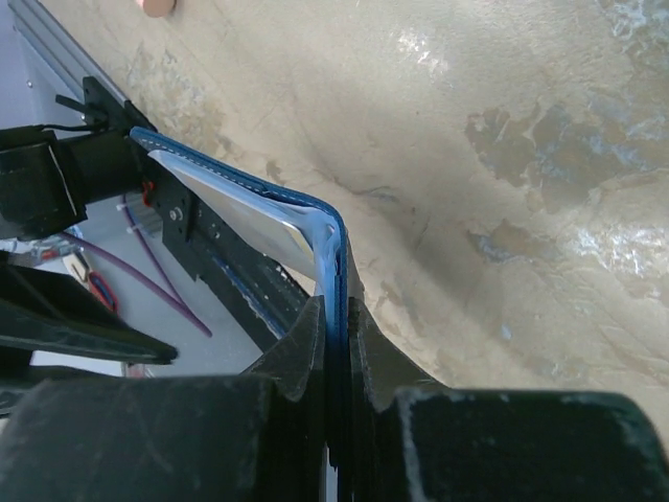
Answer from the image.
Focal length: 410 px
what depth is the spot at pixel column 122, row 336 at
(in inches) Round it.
6

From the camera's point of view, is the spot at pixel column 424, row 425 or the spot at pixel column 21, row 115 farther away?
spot at pixel column 21, row 115

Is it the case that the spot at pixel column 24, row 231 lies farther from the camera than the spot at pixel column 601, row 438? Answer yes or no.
yes

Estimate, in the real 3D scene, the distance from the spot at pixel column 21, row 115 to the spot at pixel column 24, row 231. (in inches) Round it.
15

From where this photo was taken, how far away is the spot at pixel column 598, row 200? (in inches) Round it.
6

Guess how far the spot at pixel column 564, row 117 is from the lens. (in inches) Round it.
6

